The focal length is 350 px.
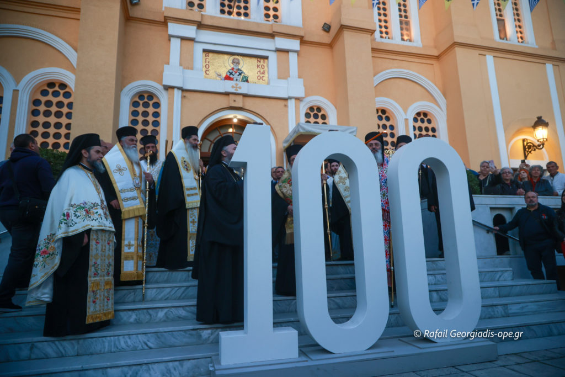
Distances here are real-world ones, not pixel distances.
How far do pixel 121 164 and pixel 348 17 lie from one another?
28.7 ft

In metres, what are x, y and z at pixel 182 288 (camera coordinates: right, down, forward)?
(-1.17, 1.17, 4.02)

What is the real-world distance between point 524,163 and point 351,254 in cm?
652

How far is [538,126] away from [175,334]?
11553 mm

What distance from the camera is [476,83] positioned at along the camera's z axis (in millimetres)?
11352

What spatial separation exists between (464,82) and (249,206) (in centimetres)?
1099

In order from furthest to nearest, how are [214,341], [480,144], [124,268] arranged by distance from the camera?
[480,144], [124,268], [214,341]

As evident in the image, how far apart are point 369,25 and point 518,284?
8651 mm

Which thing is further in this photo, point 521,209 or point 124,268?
point 521,209

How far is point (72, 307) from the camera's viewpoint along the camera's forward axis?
3.11 m

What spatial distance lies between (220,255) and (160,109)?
7.16m

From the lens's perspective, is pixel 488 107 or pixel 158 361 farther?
pixel 488 107

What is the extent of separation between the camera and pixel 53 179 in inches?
159

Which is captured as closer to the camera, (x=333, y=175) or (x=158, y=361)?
(x=158, y=361)

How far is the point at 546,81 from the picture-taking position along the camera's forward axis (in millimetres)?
12250

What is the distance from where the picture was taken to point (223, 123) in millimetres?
10188

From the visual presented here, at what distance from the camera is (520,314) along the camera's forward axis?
421 centimetres

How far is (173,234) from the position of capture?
4684mm

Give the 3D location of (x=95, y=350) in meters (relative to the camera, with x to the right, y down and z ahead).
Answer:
(-1.65, 1.42, 3.04)

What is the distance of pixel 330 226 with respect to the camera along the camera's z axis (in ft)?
17.9

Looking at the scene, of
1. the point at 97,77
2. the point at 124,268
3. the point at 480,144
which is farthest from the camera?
the point at 480,144

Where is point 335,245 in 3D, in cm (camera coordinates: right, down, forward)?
(91, 97, 590)

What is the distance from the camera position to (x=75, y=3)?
908cm
